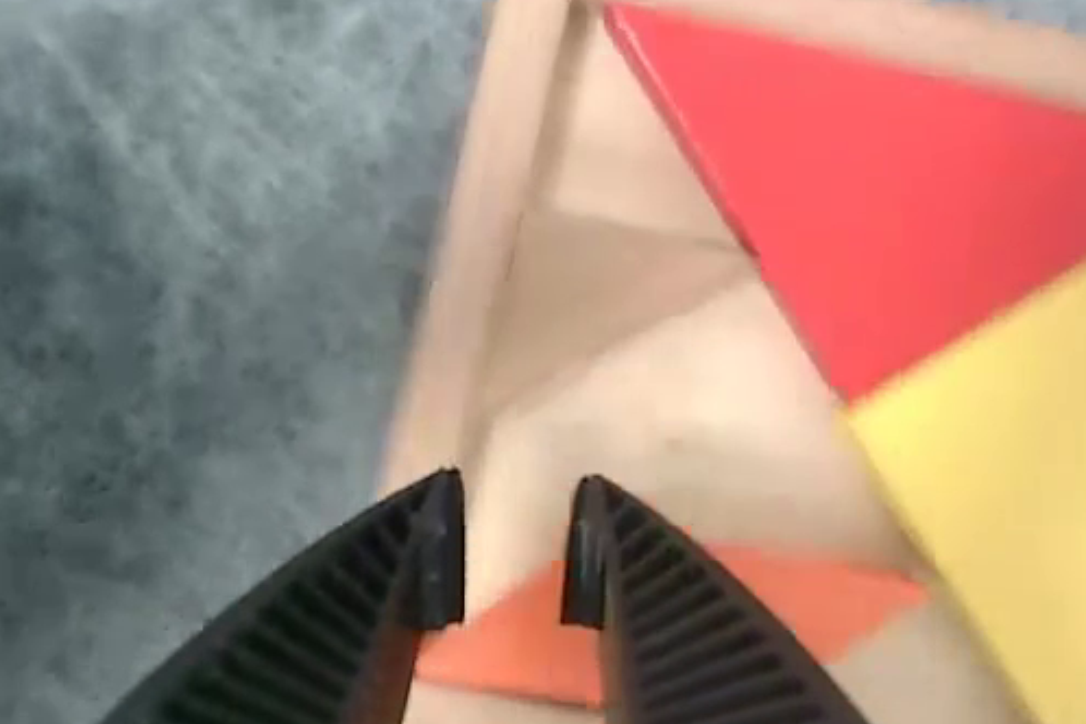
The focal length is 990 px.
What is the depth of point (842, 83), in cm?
14.2
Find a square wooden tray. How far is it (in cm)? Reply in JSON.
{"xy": [600, 330], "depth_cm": 14.7}
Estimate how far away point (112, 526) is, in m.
0.146
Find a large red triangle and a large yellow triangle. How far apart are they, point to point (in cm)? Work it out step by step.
Large red triangle: at (901, 199), depth: about 14.3 cm
Large yellow triangle: at (1023, 450), depth: about 14.3 cm
Difference in the image plane: about 4.0 cm
Depth difference = 14.3 - 14.3 = 0.0 cm
Straight-line distance = sqrt(difference in the image plane^2 + depth difference^2) = sqrt(4.0^2 + 0.0^2) = 4.0 cm
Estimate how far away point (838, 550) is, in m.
0.149
